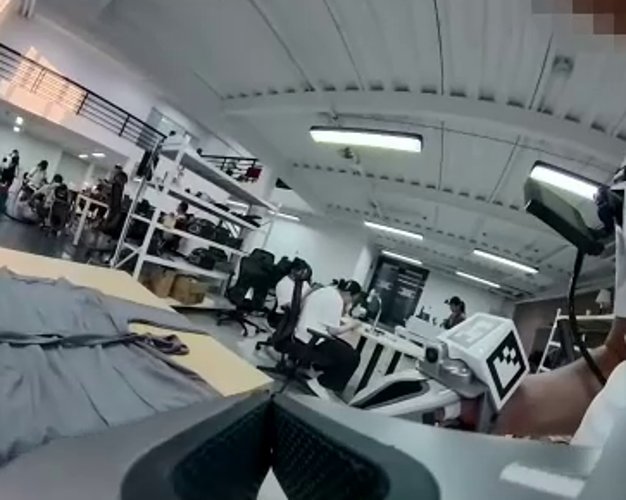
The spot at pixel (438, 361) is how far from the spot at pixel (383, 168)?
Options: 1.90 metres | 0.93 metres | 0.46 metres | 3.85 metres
3.85 metres
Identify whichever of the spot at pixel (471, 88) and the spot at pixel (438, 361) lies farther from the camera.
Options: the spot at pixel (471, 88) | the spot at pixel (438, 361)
the spot at pixel (471, 88)
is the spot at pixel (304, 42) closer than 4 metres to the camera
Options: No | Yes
Yes
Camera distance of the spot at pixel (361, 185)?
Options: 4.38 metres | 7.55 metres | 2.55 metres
4.38 metres
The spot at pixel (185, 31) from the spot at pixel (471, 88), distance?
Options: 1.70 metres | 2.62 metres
2.62 metres
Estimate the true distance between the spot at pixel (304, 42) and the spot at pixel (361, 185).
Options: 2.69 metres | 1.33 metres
2.69 metres
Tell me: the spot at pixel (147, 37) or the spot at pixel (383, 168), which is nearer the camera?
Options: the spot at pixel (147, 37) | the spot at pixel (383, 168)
the spot at pixel (147, 37)
